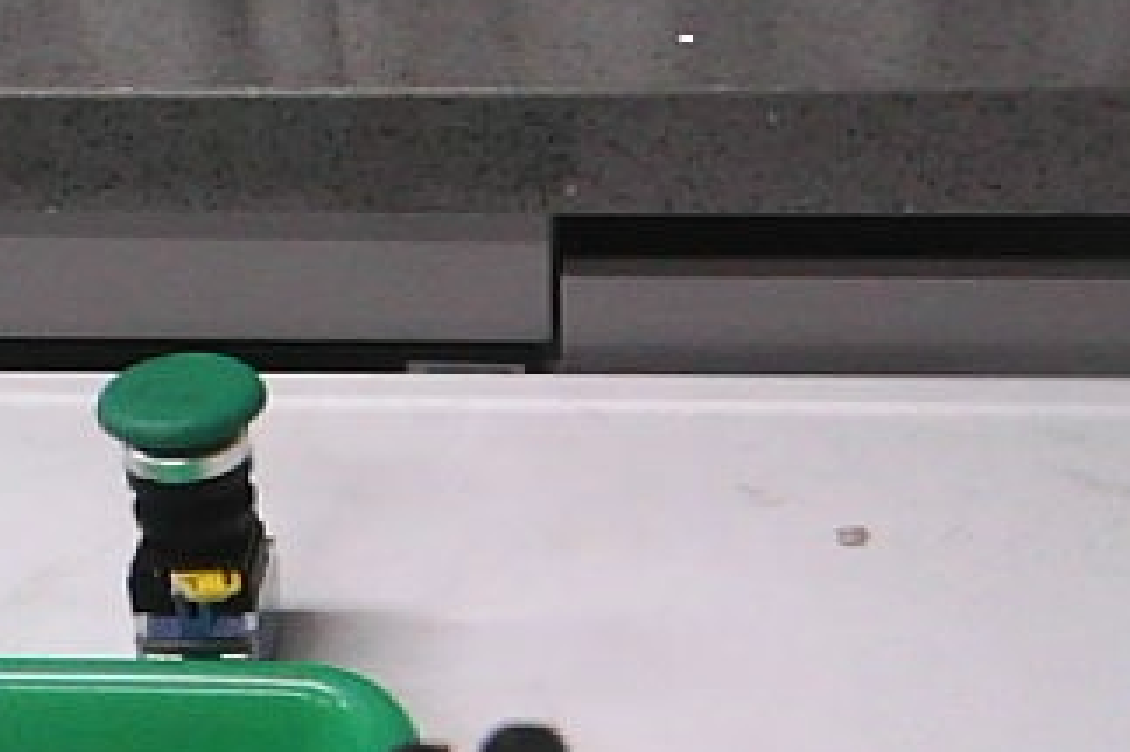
Width-wise, the green cap comes in at 3.7 cm.
The photo places the green cap at a depth of 38.9 cm.
